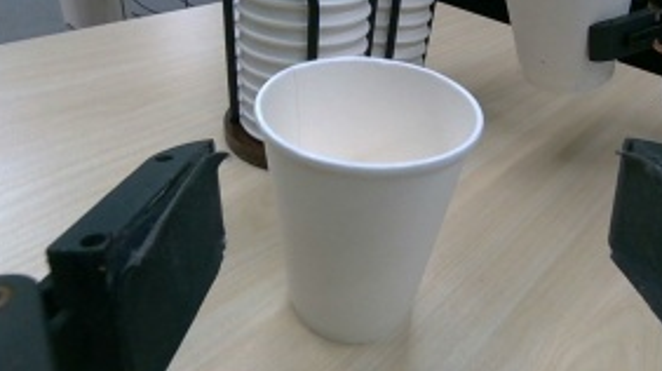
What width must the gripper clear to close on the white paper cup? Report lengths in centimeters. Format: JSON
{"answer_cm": 7.2}
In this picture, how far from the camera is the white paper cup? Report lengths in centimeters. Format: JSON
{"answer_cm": 16.8}
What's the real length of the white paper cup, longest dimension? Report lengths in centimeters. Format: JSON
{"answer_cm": 11.9}
